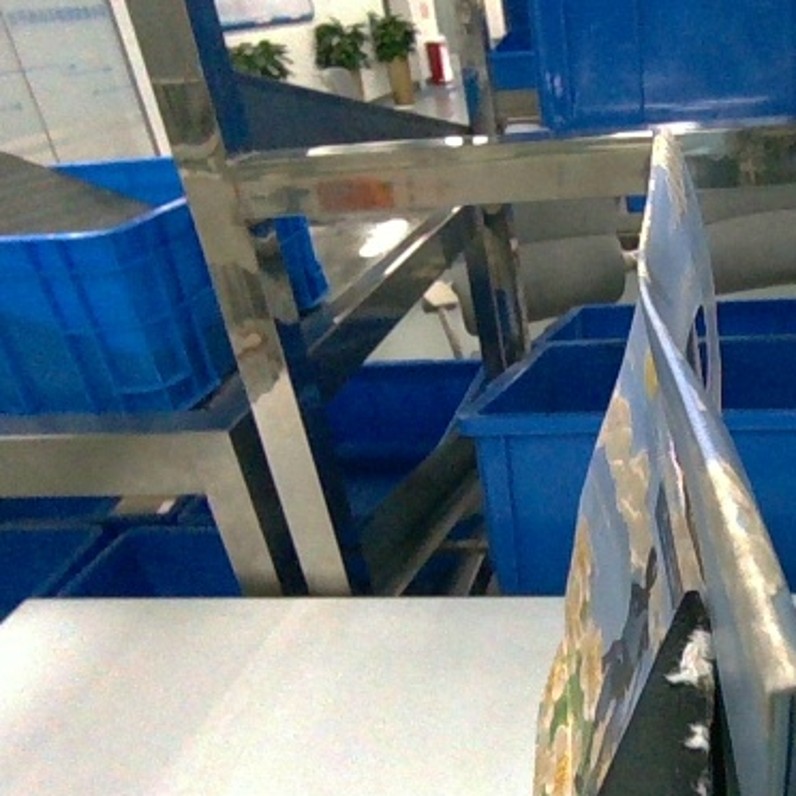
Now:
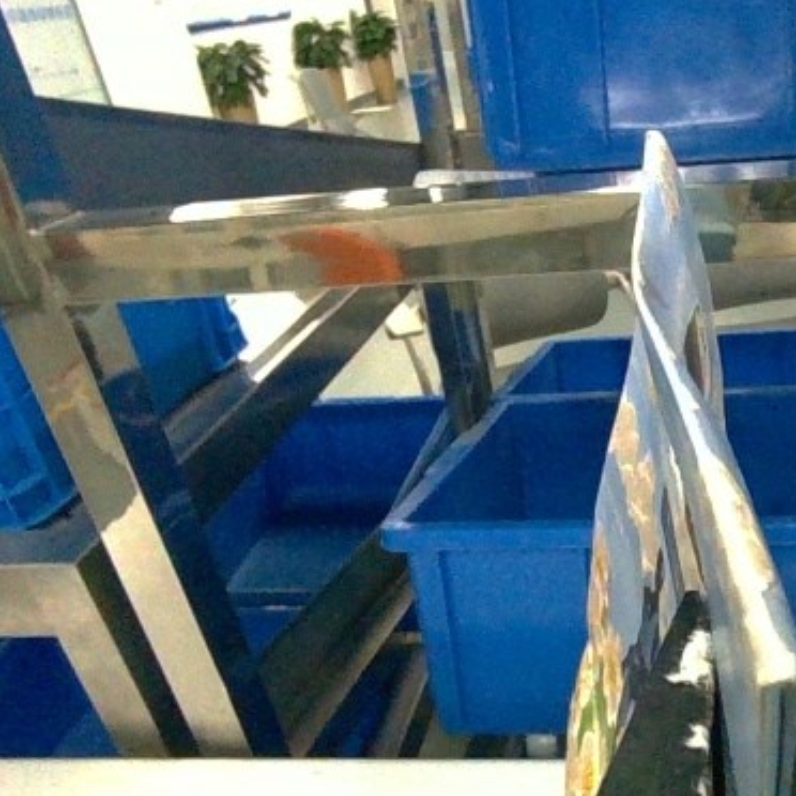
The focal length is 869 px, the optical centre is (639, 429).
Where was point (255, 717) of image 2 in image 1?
[355, 571]
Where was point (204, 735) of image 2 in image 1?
[314, 582]
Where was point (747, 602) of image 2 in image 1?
on the gripper
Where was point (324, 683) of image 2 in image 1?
[395, 567]
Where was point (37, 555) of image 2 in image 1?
[196, 425]
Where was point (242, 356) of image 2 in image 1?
[327, 297]
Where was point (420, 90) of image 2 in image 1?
[469, 82]
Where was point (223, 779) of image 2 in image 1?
[334, 610]
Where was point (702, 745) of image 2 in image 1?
on the gripper
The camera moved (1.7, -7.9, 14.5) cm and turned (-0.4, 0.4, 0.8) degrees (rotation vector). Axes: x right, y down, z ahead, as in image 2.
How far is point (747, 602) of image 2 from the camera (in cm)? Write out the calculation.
In image 1: it moves with the camera, so can't triangulate
Depth by eye ≈ 7.7 cm
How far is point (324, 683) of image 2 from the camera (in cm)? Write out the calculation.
In image 1: (395, 567)
Lens distortion: small
With the camera's turn undone = (395, 567) rotated by (0.4, -0.4, -0.8) degrees = (391, 564)
Shift in y = 564 - 683 = -119 px
Pixels from centre = 564 - 429 = 135 px
Depth = (focal length * move down - pixels from centre * move ahead) / shift = (869 * (-7.9) - 135 * 14.5) / (-119) = (-6865.1 - 1957.5) / (-119) = -8822.6 / (-119) = 74.1 cm
